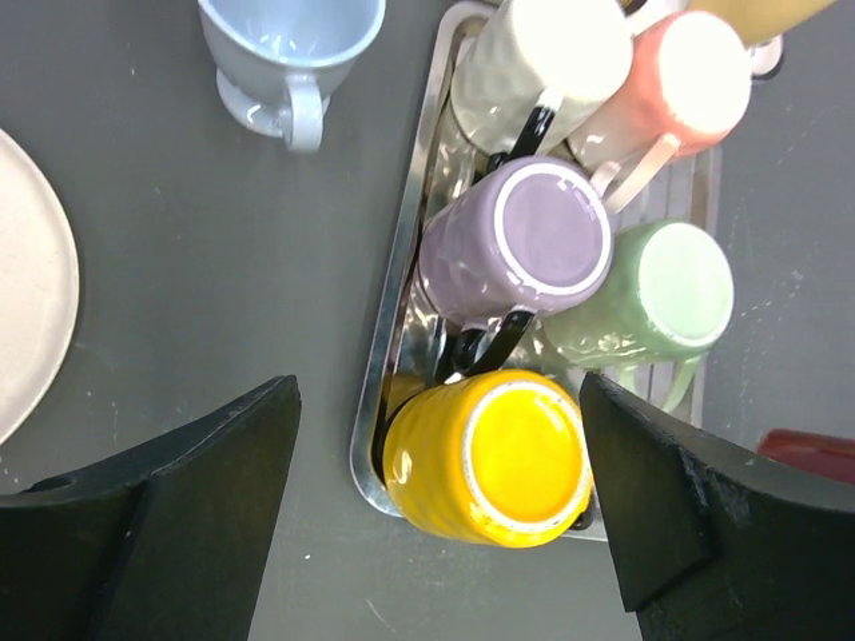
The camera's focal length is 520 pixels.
So in this frame, is the gripper off to the left or the right of the green mug seen at [660, 307]?
Answer: left
In the image, should the lilac mug seen at [517, 250] move up or down to reach the yellow mug seen at [485, 457]?
Answer: down
Would the yellow mug seen at [485, 457] be described as being to the right of the gripper?
Answer: yes
